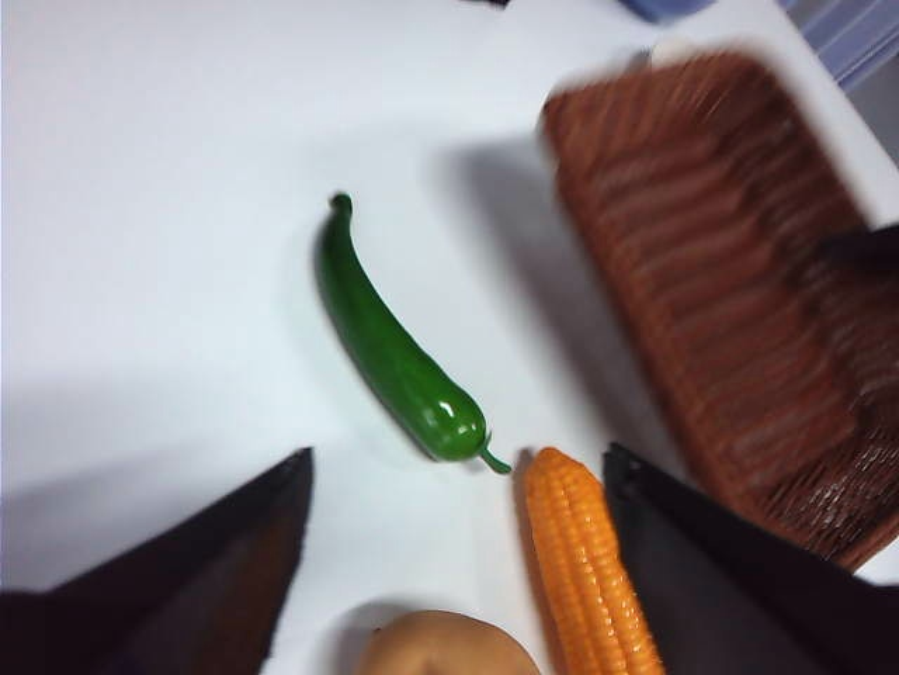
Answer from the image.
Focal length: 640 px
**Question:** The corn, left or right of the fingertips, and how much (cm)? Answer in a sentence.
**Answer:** It comes to 5.7 cm right.

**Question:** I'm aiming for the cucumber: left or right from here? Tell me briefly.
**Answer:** Going by the photo, left.

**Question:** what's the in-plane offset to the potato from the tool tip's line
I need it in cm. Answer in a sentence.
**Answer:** I'd say 0.6 cm left and 10.4 cm down.

